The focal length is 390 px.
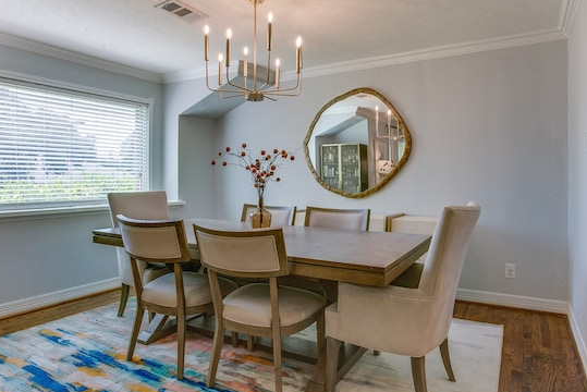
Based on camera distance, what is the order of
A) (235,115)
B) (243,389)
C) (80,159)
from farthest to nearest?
1. (235,115)
2. (80,159)
3. (243,389)

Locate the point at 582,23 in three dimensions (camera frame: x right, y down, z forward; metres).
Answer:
(1.79, -1.07, 2.47)

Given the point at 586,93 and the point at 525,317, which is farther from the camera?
the point at 525,317

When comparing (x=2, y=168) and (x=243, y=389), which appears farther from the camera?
(x=2, y=168)

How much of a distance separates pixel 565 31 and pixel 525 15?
0.45m

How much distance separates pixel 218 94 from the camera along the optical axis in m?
4.40

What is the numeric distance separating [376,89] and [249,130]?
1644 mm

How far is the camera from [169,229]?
83.4 inches

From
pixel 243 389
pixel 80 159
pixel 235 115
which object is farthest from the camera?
pixel 235 115

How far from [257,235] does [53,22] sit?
2570 millimetres

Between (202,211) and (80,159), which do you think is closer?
(80,159)

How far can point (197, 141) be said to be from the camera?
4.94m

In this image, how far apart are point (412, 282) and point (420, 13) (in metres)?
1.95

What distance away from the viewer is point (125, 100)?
4344 mm

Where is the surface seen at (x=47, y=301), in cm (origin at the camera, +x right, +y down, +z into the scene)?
(-222, 95, 350)

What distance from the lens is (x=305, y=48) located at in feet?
12.0

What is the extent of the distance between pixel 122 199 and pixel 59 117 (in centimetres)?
122

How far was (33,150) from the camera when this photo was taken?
3.49 meters

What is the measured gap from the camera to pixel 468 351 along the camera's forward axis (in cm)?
256

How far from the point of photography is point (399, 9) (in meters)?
2.80

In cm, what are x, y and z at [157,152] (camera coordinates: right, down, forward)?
(-165, -52, 475)

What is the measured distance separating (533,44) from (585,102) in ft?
3.84

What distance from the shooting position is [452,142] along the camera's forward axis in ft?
12.0
